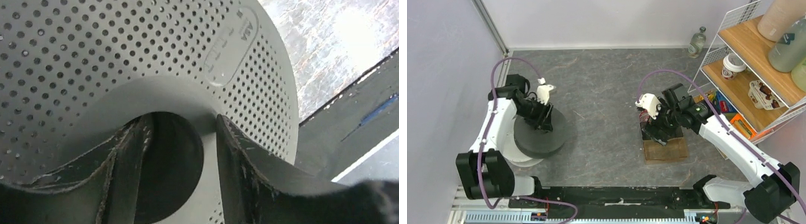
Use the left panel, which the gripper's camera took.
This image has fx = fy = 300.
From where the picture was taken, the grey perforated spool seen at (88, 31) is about 11.9 cm away.
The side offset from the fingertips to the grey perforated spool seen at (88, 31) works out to 3.6 cm left.
